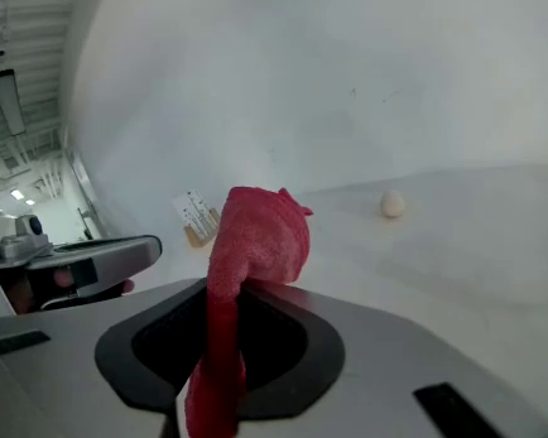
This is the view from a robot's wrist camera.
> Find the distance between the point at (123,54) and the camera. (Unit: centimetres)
Around 48.8 centimetres.
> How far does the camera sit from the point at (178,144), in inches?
Looks like 25.3 inches.
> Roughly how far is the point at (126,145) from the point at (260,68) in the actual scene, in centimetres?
approx 92.9 centimetres
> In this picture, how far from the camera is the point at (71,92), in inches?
About 35.5 inches.
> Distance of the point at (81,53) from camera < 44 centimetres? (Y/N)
N
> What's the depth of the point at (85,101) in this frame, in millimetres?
Roughly 827 millimetres from the viewpoint.
